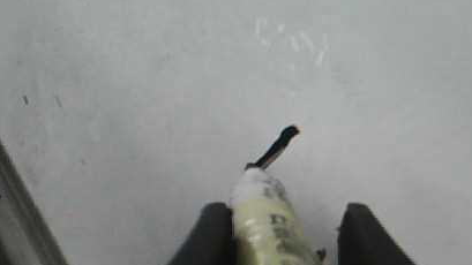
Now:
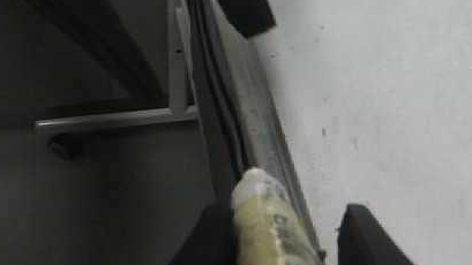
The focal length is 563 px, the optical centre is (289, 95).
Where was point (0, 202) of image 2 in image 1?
out of view
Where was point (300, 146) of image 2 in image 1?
[3, 124]
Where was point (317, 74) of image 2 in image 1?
[5, 36]
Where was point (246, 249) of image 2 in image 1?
on the gripper
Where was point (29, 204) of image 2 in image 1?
out of view
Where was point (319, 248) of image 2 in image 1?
[42, 228]
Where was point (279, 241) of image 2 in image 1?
moved
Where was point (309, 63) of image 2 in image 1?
out of view
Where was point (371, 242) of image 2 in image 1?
on the gripper
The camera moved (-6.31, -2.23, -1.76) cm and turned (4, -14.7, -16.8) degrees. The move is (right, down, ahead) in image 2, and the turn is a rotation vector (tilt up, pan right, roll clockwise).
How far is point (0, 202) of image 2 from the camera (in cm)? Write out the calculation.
Same point in image 1: out of view, so can't triangulate
Estimated depth ≈ 125.6 cm
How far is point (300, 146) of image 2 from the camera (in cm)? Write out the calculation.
Same point in image 1: (3, 124)
Lens distortion: small
Corrected for the turn = (3, 124) rotated by (-4, 14.7, 16.8) degrees = (163, 102)
Parallax in x = 163 - 300 = -137 px
Pixels from centre = 163 - 289 = -126 px
Depth = (focal length × move right - pixels from centre × move ahead) / parallax = (563 × (-6.31) - (-126) × (-1.76)) / (-137) = (-3552.53 - 221.76) / (-137) = -3774.29 / (-137) = 27.5 cm
